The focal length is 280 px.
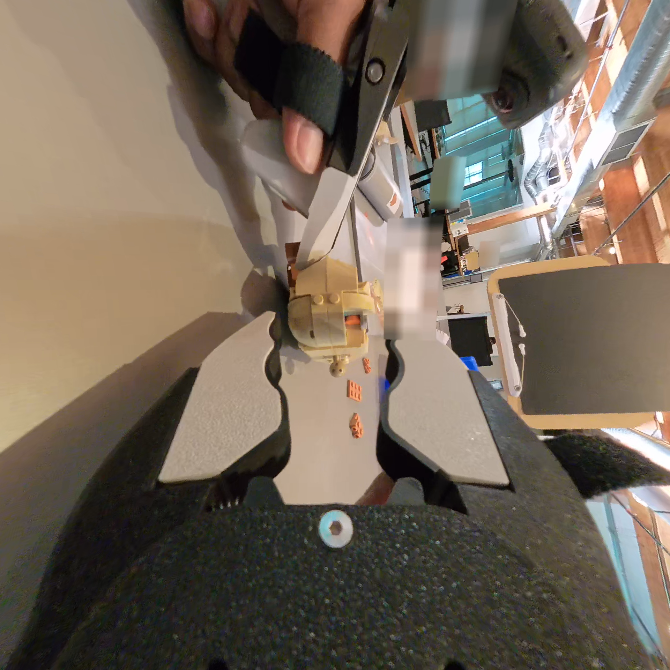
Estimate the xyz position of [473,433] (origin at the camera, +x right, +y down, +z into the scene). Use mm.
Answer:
(35, 25, 72)

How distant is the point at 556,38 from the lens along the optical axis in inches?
5.27

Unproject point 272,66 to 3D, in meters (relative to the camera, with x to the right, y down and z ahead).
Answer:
(-0.029, -0.125, 0.131)

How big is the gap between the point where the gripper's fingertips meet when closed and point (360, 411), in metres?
0.164

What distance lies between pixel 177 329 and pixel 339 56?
138 mm

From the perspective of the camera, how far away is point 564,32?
134 mm

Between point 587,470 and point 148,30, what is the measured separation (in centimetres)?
25.6

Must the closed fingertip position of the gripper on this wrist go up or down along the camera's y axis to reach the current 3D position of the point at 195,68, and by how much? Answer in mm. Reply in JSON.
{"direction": "up", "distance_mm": 138}

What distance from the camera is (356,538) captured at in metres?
0.049

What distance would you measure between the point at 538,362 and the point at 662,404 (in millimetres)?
207

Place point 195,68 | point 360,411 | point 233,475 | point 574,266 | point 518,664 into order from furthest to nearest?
point 574,266 → point 360,411 → point 195,68 → point 233,475 → point 518,664

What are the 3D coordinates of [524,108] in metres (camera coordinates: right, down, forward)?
(0.103, -0.123, 0.153)

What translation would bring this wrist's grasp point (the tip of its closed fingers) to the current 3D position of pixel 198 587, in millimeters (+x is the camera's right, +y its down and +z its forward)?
(-20, 48, -101)

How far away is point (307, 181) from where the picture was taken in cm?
14.6

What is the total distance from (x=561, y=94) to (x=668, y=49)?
13.975 feet

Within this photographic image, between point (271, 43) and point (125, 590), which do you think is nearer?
point (125, 590)

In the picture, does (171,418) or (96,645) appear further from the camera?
(171,418)

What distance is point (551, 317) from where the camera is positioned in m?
0.577

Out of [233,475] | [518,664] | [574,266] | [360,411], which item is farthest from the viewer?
[574,266]

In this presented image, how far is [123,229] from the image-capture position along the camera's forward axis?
11.1 centimetres

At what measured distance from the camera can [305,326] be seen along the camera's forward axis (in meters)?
0.154

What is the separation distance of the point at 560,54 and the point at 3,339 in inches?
9.83

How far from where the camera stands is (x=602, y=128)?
3422 mm

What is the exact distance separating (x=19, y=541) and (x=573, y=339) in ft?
2.436

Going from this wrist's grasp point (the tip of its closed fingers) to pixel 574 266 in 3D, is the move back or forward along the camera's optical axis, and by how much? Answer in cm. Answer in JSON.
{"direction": "forward", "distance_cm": 44.7}

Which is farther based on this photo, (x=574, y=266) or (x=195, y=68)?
(x=574, y=266)

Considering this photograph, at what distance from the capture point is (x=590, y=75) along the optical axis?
14.206 feet
